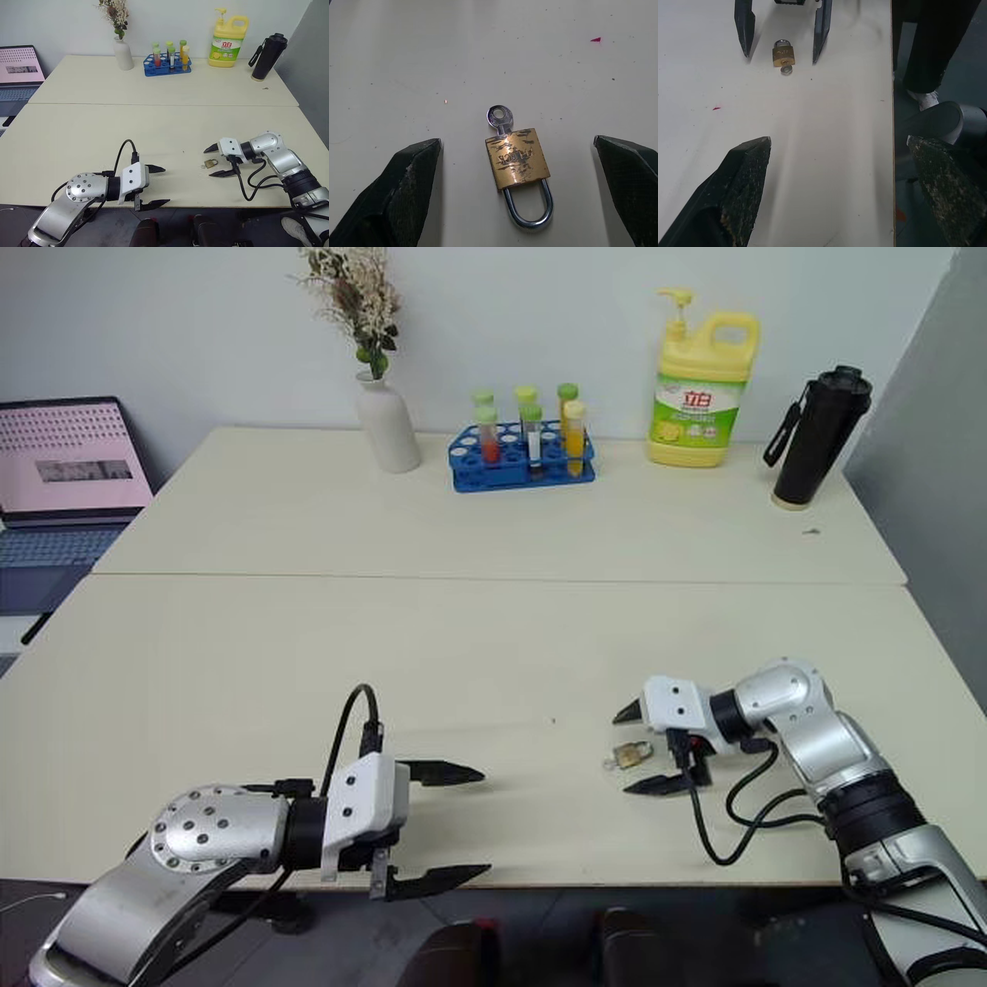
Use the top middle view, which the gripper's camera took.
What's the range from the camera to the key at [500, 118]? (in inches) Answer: 4.5
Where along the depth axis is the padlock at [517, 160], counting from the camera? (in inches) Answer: 3.8
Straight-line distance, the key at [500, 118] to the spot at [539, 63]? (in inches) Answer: 1.8
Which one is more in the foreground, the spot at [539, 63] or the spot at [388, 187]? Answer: spot at [388, 187]
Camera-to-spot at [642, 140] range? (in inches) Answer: 4.4
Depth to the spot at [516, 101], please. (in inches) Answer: 4.7
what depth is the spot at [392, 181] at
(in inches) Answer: 2.5
